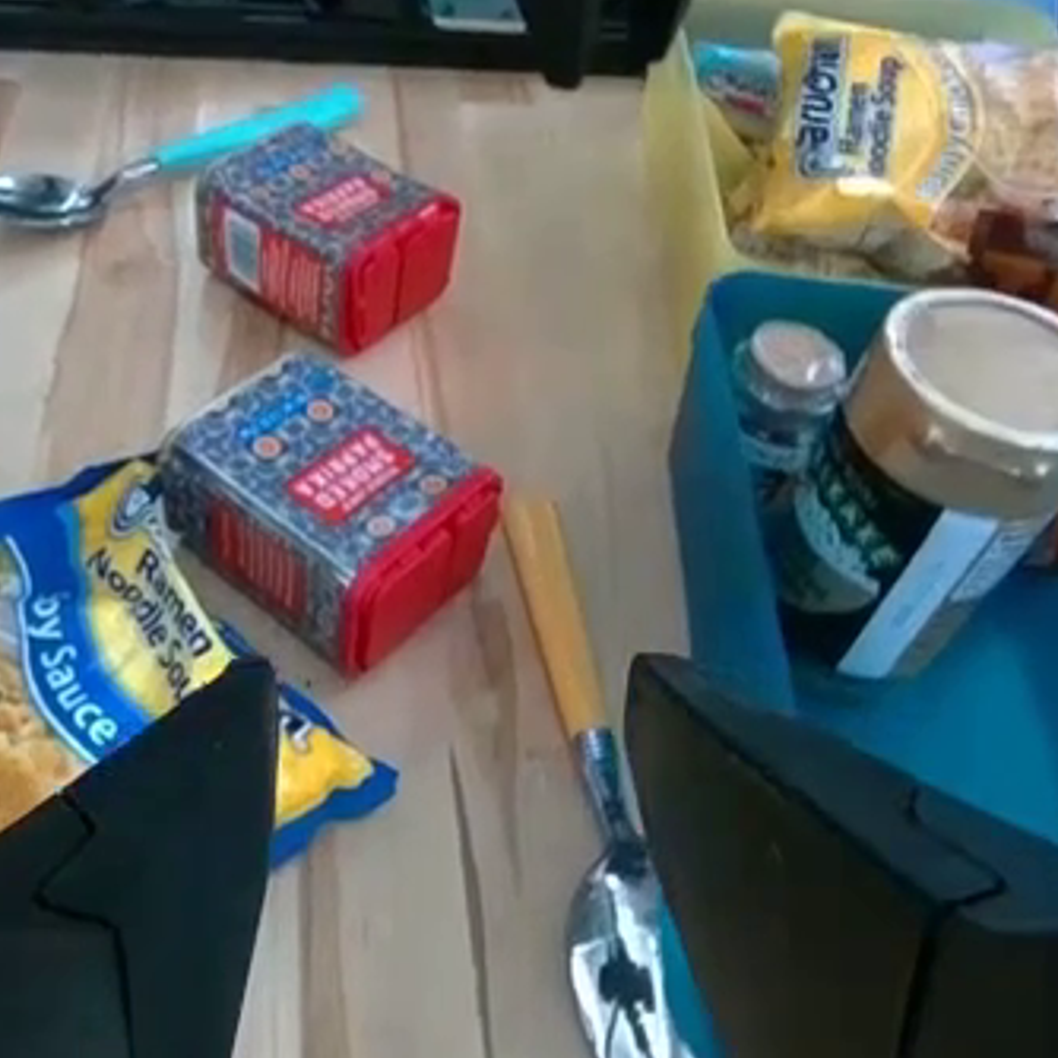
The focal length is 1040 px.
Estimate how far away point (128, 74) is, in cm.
52.2
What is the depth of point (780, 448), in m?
0.331
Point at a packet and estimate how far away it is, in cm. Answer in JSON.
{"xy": [7, 644], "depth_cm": 27.1}
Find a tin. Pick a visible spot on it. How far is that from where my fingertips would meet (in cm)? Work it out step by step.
Where the fingertips would meet: pixel (476, 717), depth ≈ 10.9 cm
Tin: pixel (993, 400), depth ≈ 23.8 cm
Forward = object depth - fingertip depth = 23.8 - 10.9 = 12.9 cm
Right of the fingertips ≈ 13.3 cm
Down from the fingertips ≈ -5.1 cm
Straight-line distance = sqrt(forward^2 + right^2 + down^2) = sqrt(12.9^2 + 13.3^2 + (-5.1)^2) = 19.2 cm
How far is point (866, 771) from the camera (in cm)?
7.7
